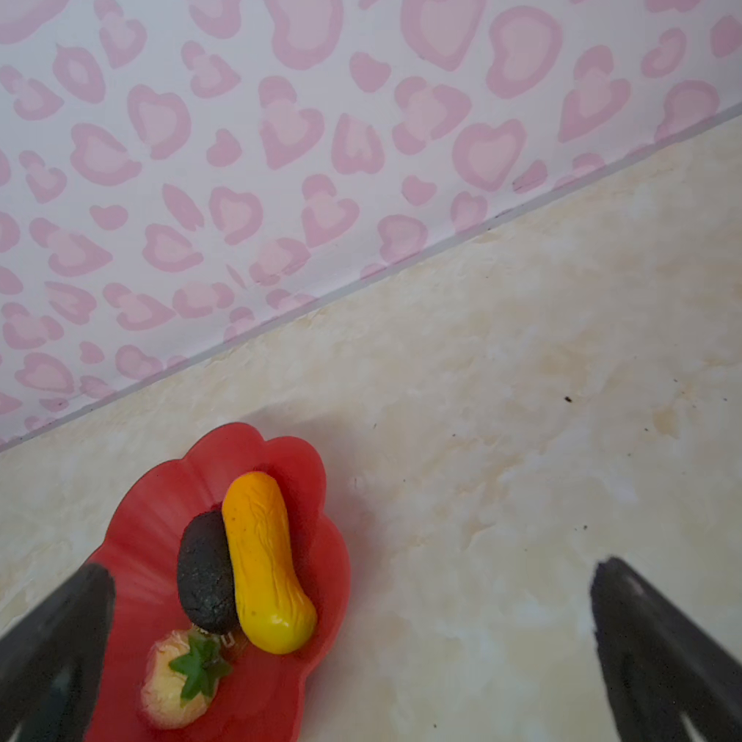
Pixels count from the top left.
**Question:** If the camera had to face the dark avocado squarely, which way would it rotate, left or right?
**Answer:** left

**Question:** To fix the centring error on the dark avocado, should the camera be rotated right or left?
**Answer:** left

